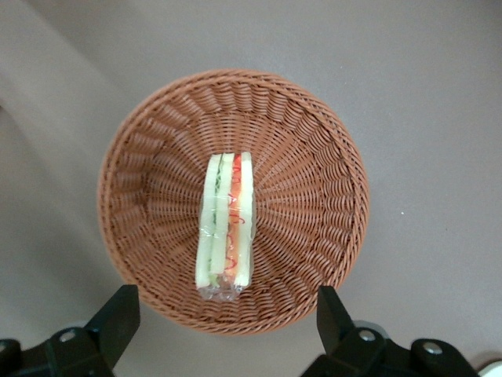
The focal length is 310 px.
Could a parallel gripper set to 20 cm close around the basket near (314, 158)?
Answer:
no
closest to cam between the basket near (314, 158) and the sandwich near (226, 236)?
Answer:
the sandwich
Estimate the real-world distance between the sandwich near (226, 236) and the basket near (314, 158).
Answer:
15.1 cm
